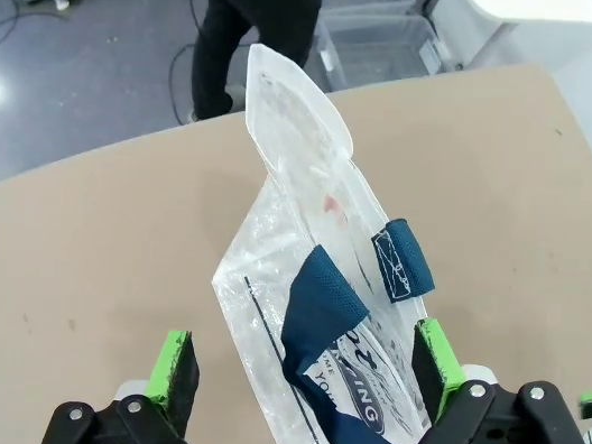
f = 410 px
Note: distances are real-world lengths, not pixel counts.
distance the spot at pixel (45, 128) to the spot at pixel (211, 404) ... 142.2 centimetres
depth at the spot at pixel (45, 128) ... 134.7 centimetres
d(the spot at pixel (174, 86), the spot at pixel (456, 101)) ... 122.6 centimetres
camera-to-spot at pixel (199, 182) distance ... 44.4 centimetres
